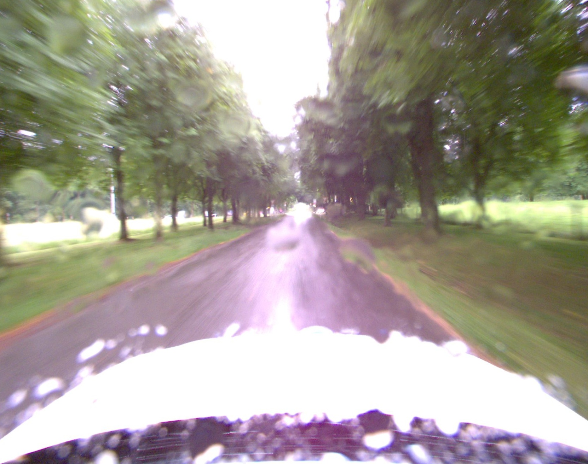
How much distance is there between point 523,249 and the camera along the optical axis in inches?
420

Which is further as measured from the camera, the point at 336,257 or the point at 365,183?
the point at 365,183

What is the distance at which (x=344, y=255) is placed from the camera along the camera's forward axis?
10699 millimetres

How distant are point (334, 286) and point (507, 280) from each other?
167 inches

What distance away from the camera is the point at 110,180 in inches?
967

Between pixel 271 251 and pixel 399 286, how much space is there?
20.2 feet

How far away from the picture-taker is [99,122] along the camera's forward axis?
9.16m

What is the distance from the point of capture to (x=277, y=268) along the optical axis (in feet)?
27.9

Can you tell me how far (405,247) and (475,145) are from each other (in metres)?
10.2

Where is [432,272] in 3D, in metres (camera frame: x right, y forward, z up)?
(3.92, 9.87, -1.12)

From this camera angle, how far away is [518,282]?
7.51m

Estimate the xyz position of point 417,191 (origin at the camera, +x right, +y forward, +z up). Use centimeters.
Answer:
(1233, 3417, 404)

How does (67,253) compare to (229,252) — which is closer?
(229,252)

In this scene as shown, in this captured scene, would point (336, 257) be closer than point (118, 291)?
No

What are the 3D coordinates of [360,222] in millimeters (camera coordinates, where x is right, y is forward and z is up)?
(6119, 31749, 935)

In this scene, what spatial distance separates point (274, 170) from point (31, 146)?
25181 mm

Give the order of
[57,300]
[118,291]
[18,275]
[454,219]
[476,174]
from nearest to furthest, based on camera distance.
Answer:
1. [57,300]
2. [118,291]
3. [18,275]
4. [476,174]
5. [454,219]

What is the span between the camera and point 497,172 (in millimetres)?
22097

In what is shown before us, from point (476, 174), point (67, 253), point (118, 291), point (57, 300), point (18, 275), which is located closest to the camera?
point (57, 300)

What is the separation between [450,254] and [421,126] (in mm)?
7421

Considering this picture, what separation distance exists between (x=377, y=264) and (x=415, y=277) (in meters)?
1.70

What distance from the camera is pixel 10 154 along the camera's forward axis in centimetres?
1412

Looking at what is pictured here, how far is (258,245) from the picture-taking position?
47.2 feet
